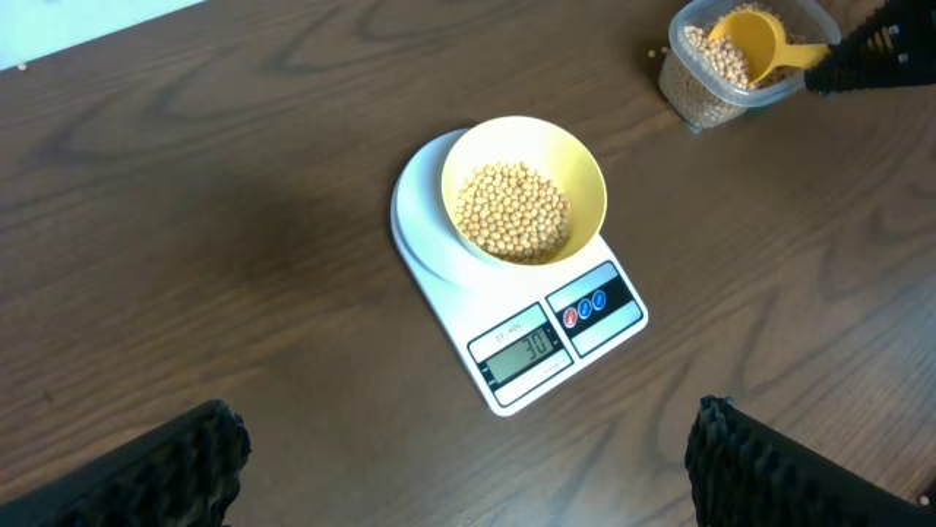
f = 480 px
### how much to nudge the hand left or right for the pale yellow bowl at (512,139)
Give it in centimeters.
Should be 3.3 cm right.

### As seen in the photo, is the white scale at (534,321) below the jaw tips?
No.

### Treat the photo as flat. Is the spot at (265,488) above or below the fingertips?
The spot at (265,488) appears below the fingertips in the photo.

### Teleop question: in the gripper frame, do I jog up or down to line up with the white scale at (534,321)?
You'd move down.

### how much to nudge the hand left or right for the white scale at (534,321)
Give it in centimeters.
Should be 5.0 cm right.

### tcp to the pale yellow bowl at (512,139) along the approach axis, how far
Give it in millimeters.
315 mm from the fingertips.

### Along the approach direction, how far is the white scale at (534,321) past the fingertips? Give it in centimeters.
Around 24.2 cm forward.

